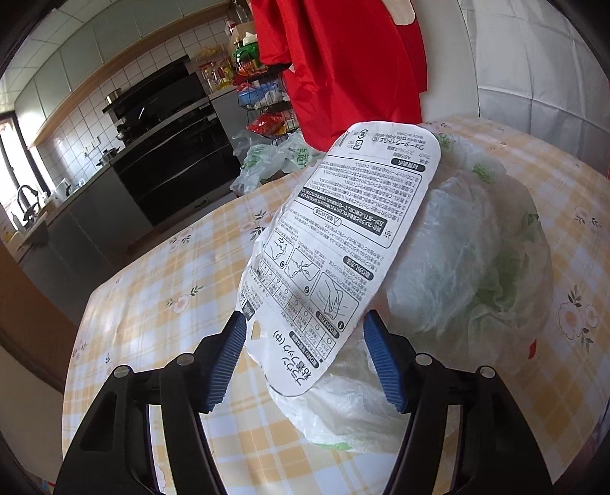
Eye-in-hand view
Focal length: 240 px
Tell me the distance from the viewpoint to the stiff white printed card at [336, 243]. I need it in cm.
Roughly 12.6 cm from the viewpoint.
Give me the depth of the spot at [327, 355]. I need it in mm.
Somewhere near 113 mm.
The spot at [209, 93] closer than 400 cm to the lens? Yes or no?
yes
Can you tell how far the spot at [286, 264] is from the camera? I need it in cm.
Roughly 15.4 cm from the viewpoint.
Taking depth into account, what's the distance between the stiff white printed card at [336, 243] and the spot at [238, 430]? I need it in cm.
Around 16.7 cm.
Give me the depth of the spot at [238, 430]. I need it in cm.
14.5 cm.
